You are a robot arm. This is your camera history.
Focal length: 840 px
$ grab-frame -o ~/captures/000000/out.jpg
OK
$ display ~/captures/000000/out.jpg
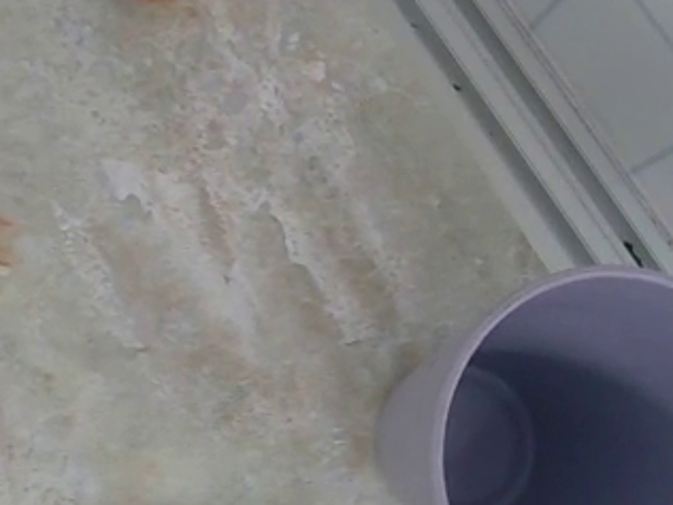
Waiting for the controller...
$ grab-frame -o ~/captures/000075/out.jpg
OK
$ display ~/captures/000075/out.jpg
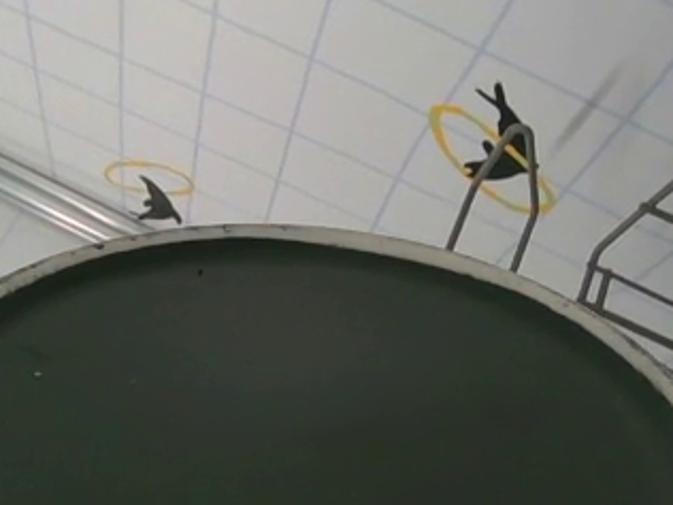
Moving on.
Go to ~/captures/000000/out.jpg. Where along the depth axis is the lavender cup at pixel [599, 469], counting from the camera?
10.6 in
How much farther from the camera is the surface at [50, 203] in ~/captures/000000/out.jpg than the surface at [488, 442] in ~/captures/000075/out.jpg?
8.7 in
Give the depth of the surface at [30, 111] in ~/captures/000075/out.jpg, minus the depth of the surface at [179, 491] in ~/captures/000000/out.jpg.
17.6 in
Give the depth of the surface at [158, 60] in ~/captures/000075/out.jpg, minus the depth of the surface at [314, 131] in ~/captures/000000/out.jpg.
11.1 in
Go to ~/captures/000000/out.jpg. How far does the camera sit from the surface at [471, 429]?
12.3 in
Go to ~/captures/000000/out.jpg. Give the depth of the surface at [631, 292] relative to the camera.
8.1 in
